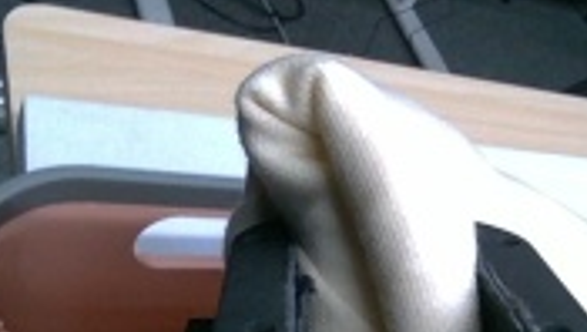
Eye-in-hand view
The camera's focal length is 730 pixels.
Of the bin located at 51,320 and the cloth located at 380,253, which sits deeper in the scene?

bin

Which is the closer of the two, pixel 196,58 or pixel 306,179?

pixel 306,179

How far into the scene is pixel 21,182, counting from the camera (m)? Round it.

0.19

